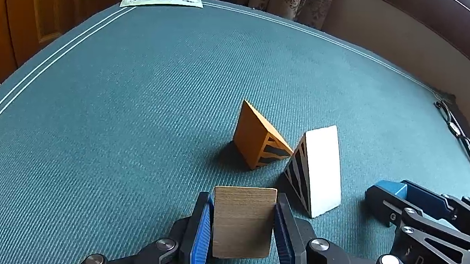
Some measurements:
[request] To touch the plain wooden block at x=243, y=226 and then the white wedge at x=319, y=170, should the gripper travel to the left or right?
[reply] Right
[request] Pick the item nearer the photo's right edge: the plain wooden block at x=243, y=226 or the white wedge at x=319, y=170?
[reply] The white wedge
[request] After applying np.flipud to the image, which would appear higher, the plain wooden block at x=243, y=226 or the white wedge at x=319, y=170?
[reply] The plain wooden block
